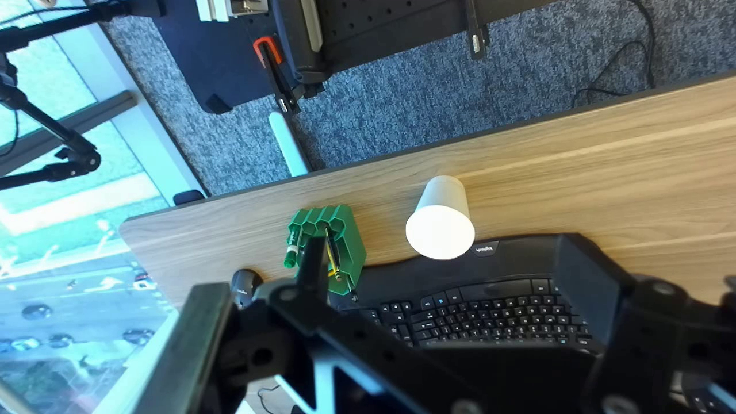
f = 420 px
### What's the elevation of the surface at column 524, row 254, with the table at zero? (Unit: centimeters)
2.3 cm

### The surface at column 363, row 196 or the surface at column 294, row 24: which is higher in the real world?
the surface at column 294, row 24

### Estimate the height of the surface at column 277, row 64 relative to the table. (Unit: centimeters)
1.9 cm

